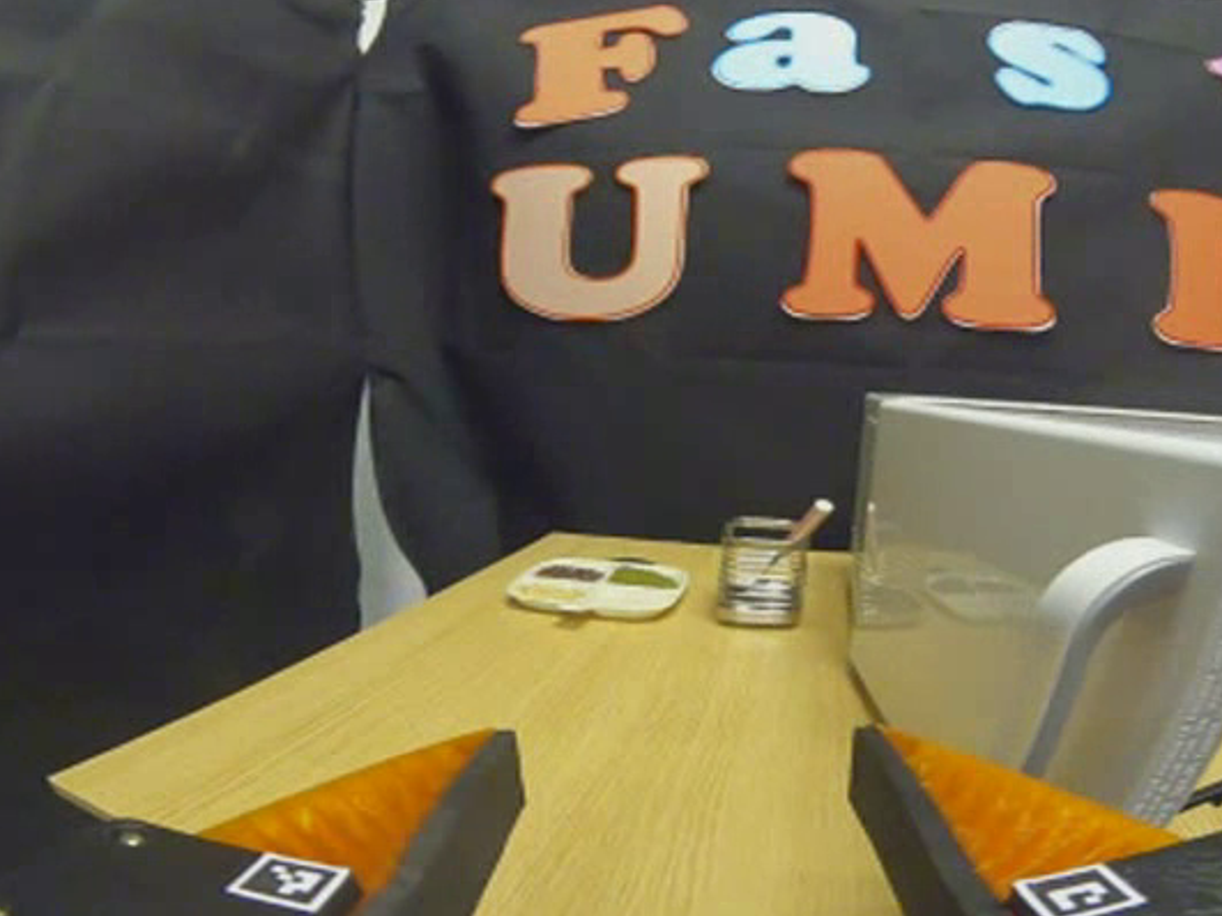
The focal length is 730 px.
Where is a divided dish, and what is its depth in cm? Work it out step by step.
Position in the image: (597, 585)
Opposite edges: (507, 589), (686, 589)
Apparent span = 686 - 507 = 179 px
Real span: about 18.3 cm
Distance from the camera = focal length * real span / apparent span = 730 * 18.3 / 179 = 74.6 cm
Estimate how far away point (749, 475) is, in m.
1.047
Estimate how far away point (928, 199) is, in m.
0.952
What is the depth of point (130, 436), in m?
0.718
